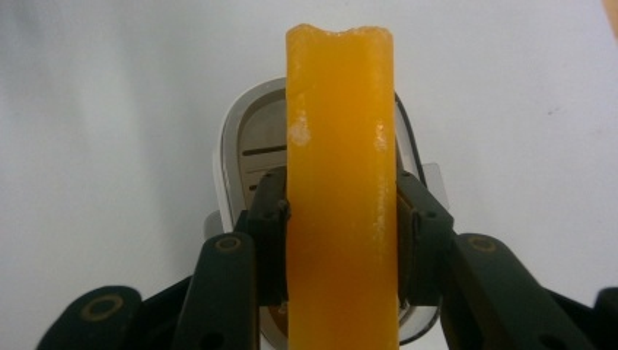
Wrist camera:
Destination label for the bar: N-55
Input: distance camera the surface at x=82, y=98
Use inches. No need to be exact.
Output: Roughly 7 in from the viewpoint.
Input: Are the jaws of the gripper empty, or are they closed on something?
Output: Closed on something.
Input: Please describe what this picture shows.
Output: A black gripper holds a long orange bar in front of a grey, rounded object on a whitish surface.
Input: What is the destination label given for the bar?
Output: N-55
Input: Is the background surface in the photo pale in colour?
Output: Yes, it is.
